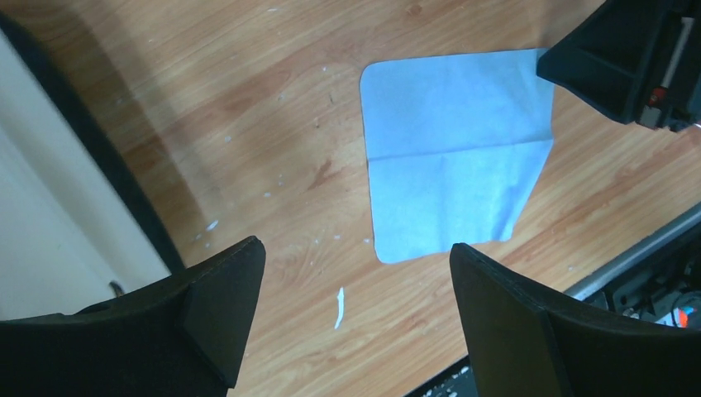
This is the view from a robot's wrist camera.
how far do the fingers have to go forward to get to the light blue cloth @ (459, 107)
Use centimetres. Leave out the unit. 11.8
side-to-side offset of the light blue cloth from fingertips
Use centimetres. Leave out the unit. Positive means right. 6.6
